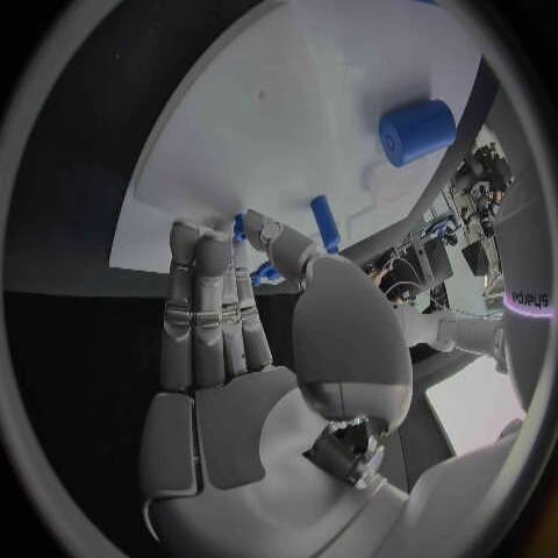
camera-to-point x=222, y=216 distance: 12 cm
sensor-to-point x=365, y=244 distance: 40 cm
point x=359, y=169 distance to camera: 12 cm
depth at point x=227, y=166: 8 cm
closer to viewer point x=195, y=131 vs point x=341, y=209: point x=195, y=131
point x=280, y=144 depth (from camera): 8 cm
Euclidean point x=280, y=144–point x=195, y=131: 5 cm
